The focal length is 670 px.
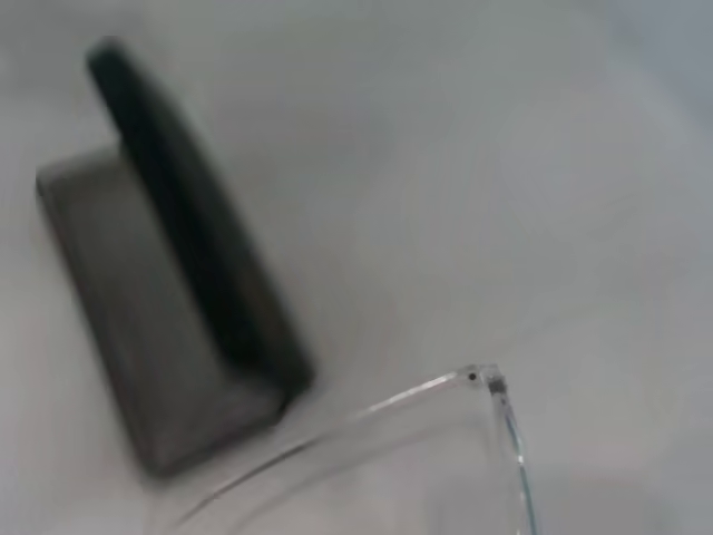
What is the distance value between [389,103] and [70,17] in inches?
8.93

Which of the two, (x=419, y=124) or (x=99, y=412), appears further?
(x=419, y=124)

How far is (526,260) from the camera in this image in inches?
17.15

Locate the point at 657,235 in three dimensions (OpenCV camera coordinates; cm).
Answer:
(19.7, -2.3, 45.5)

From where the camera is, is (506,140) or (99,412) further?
(506,140)

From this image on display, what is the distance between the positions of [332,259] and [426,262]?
59 mm

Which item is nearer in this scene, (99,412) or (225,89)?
(99,412)

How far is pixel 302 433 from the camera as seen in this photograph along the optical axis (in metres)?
0.37

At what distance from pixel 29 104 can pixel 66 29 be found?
0.07 meters

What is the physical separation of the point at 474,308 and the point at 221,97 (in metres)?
0.22

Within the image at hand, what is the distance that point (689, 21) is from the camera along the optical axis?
54.6cm

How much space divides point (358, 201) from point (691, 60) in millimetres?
298

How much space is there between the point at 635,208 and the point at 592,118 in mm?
76

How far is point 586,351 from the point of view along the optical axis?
41.4cm

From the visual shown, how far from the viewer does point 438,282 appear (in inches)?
16.60

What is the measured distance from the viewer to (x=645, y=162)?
1.577ft

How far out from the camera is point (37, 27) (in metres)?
0.46

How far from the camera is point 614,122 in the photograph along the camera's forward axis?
1.615 feet

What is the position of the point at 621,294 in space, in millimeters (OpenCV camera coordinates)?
(164, 16, 433)

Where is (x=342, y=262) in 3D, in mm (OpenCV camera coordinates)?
(-13, -4, 420)

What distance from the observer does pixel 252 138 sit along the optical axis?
0.45 metres
